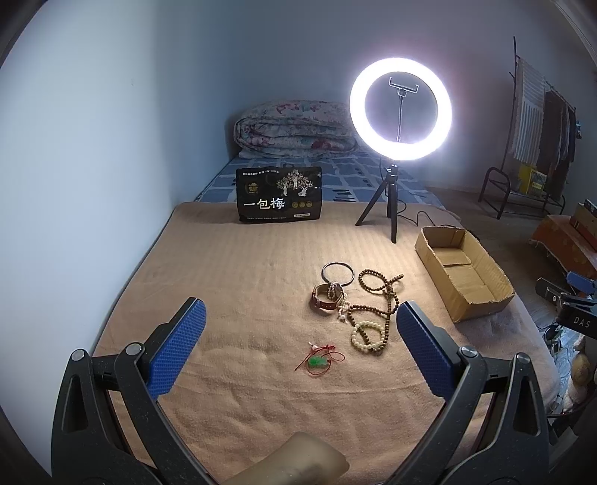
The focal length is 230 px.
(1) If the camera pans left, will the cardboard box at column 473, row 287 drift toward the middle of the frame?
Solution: No.
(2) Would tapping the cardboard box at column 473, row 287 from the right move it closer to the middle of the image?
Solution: Yes.
